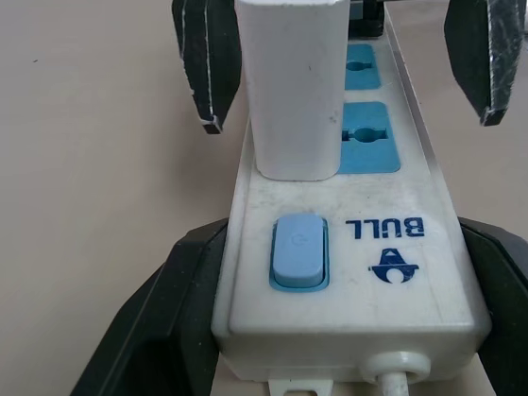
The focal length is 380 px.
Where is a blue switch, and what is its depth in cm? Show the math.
Pixel: (300, 232)
Opposite edges: (272, 252), (325, 252)
Span in the image = 325 − 272 = 53 px
Physical span ≈ 1.2 cm
Distance = focal length × physical span / span in the image = 380 × 1.2 / 53 = 8.6 cm
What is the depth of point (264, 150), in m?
0.097
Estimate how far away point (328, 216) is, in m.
0.093
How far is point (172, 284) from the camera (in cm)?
7.0
